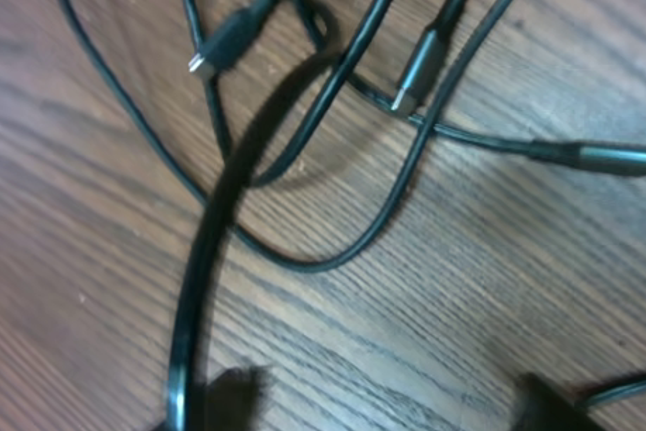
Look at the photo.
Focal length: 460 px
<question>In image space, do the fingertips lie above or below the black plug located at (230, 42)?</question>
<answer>below</answer>
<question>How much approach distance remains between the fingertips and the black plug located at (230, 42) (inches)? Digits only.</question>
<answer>4.5</answer>
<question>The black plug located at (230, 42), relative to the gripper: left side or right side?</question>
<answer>left</answer>
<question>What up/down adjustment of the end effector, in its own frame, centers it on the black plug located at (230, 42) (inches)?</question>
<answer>up by 2.5</answer>
